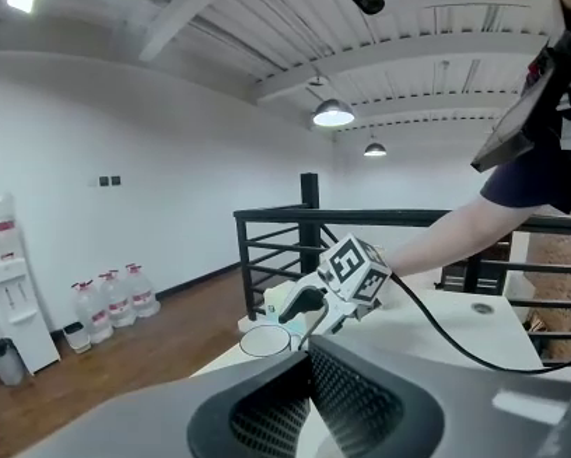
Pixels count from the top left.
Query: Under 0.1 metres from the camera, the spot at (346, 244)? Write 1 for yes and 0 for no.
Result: 0
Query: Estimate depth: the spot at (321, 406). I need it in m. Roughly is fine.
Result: ~0.08 metres
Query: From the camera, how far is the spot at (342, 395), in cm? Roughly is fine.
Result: ~7 centimetres
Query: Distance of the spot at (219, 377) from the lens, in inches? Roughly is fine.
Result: ~3 inches
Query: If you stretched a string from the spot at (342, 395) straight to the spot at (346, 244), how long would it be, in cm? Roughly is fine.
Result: ~25 centimetres
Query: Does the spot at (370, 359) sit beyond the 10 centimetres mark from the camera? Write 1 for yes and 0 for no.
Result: 0
